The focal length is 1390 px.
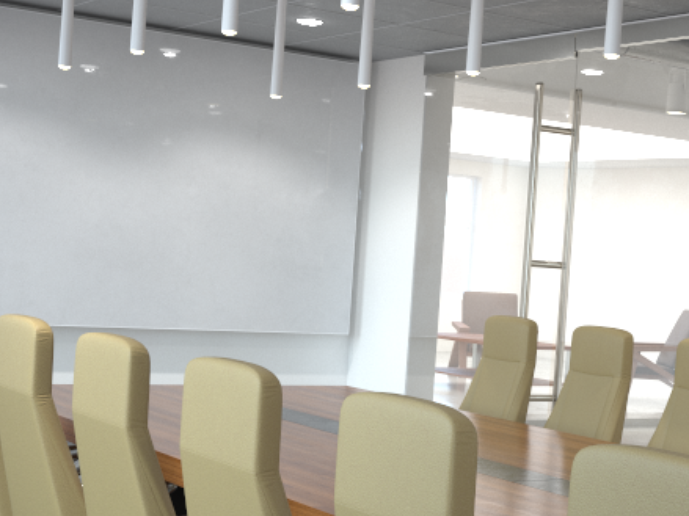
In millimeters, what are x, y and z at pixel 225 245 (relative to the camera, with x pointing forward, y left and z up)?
(12073, 1022, 105)

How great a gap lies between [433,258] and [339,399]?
168 inches

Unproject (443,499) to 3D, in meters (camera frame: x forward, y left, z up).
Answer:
(2.75, -0.20, -0.48)

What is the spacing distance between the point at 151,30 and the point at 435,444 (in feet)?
30.6

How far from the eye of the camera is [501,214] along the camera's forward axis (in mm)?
11111

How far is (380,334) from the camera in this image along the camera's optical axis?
1257 centimetres

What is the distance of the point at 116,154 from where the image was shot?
37.8 feet

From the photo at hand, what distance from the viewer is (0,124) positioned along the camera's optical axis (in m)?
11.0

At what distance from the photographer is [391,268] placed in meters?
12.5

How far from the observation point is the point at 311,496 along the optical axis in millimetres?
4580

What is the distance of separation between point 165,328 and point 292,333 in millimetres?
1366

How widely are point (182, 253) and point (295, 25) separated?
85.0 inches

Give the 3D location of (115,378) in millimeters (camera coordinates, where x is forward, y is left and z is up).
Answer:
(4176, 680, -361)

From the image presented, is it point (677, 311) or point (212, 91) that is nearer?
point (677, 311)

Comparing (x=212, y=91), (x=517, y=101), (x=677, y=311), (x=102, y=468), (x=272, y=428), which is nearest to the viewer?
(x=272, y=428)

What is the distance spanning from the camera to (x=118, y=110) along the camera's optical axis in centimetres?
1153

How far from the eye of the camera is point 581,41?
10.4m

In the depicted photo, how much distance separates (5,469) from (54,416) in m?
0.53

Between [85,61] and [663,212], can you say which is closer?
[663,212]

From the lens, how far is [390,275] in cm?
1249

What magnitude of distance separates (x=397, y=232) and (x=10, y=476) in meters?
7.50

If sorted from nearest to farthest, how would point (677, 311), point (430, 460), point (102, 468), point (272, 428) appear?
point (430, 460), point (272, 428), point (102, 468), point (677, 311)

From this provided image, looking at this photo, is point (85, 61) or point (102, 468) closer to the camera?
point (102, 468)
